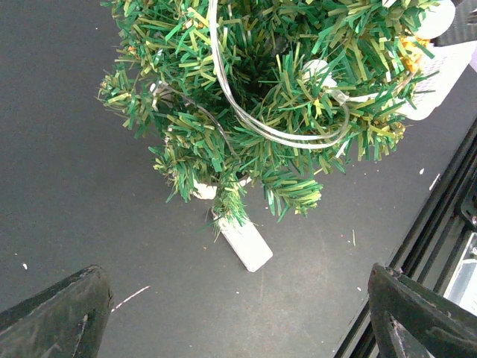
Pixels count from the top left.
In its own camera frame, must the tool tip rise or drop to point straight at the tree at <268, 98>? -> Up
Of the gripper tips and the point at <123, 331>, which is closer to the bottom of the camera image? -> The point at <123, 331>
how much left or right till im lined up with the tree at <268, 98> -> 1.3 cm to the right
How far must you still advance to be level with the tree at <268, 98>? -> 7.9 cm
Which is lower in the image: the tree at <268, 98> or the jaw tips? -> The jaw tips
